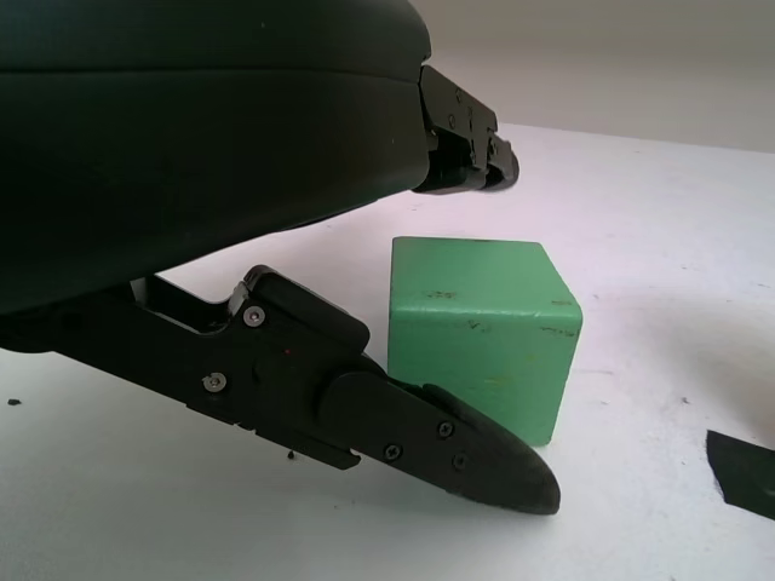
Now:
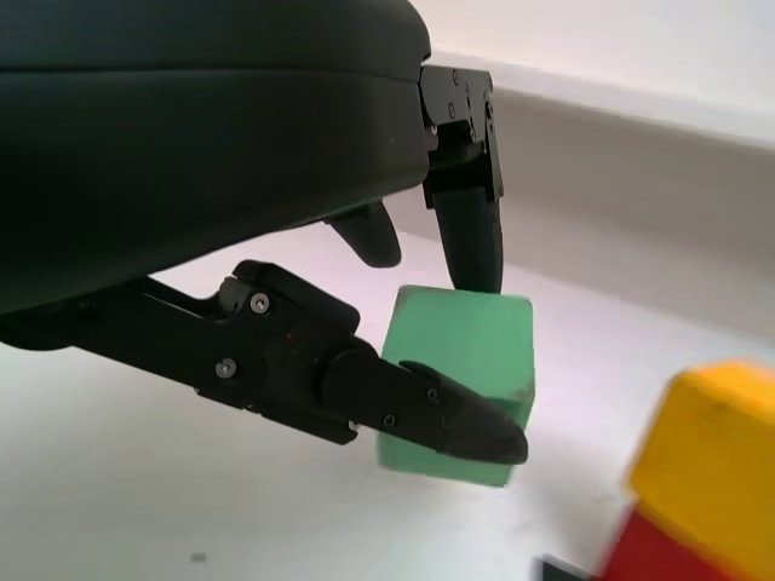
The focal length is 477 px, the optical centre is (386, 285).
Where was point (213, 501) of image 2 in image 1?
hidden
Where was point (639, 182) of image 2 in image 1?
out of view
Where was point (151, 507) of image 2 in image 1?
hidden
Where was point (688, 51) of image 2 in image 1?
out of view
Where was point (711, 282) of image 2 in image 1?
out of view
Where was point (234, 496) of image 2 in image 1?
hidden
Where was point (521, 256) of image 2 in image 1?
[631, 125]
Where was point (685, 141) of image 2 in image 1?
out of view
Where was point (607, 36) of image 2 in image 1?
out of view
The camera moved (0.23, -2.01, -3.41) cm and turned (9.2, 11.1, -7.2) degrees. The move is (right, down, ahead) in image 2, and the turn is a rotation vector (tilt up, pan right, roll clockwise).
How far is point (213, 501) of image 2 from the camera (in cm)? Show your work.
Match in image 1: hidden, so can't triangulate
Depth ~ 18.8 cm
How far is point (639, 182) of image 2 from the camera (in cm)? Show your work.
Match in image 1: out of view, so can't triangulate
Depth ~ 52.2 cm
